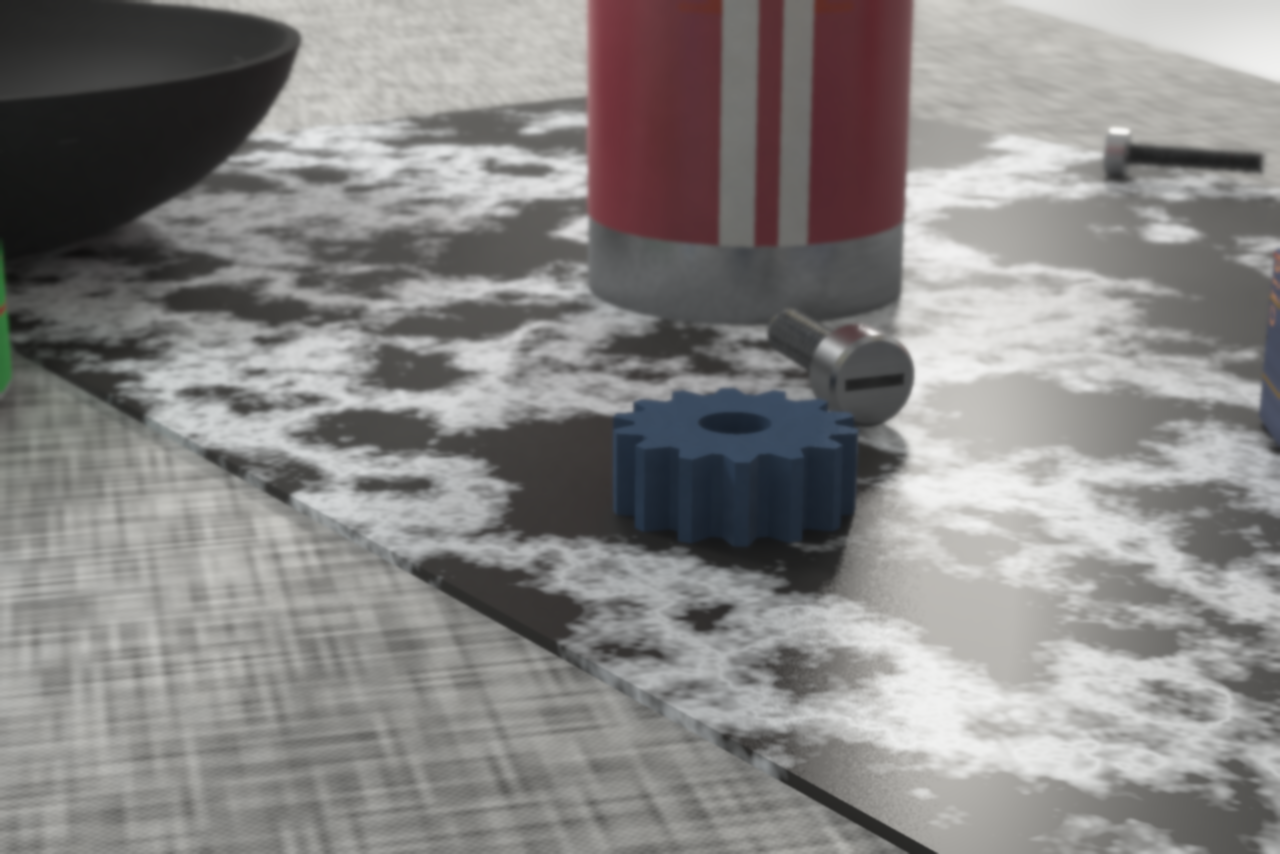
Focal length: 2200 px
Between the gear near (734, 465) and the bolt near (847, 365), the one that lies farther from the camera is the bolt.
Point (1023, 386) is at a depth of 37.1 cm.
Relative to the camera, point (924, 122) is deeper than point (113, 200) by 17.8 cm.
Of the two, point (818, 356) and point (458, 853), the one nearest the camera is point (458, 853).
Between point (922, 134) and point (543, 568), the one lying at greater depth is point (922, 134).
